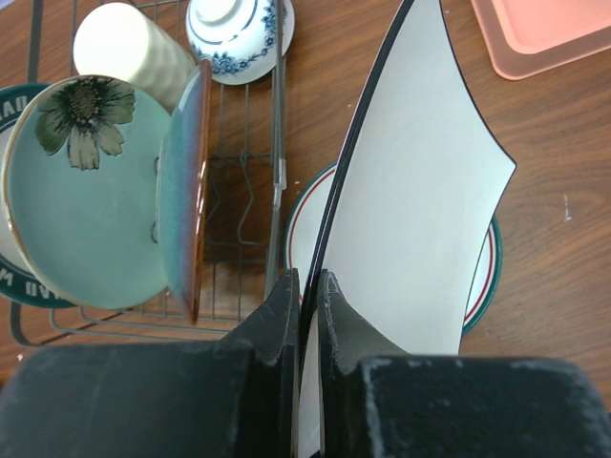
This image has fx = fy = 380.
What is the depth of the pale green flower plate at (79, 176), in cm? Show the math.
Real span ≈ 17.8 cm
Opposite edges: (82, 304), (86, 75)
Span in the image = √((86 − 82)² + (304 − 75)²) = 229 px
Depth = focal length × real span ÷ span in the image = 380 × 17.8 ÷ 229 = 29.5 cm
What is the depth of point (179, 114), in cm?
24.8
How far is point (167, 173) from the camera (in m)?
0.243
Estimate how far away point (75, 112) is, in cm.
29.2
